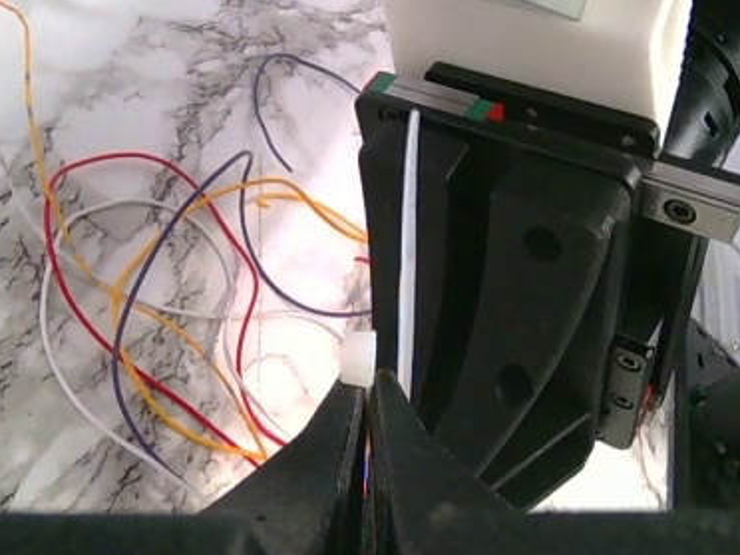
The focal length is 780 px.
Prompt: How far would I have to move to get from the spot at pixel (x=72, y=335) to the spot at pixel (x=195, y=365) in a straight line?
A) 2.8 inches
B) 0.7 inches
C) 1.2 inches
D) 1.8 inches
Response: D

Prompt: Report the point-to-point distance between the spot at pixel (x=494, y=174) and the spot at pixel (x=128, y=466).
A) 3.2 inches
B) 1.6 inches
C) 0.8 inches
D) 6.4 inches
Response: D

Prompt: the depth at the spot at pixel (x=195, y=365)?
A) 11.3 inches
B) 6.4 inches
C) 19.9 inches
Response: A

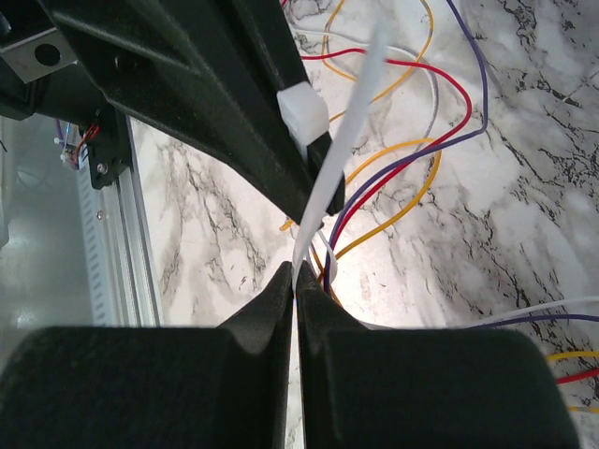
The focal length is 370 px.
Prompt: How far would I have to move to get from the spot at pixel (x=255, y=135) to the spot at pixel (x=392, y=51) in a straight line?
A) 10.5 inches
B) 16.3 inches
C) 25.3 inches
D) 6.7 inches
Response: D

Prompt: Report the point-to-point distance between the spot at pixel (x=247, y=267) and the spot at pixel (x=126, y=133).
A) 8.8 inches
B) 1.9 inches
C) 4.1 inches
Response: A

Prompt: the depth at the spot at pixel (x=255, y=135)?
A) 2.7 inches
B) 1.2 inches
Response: A

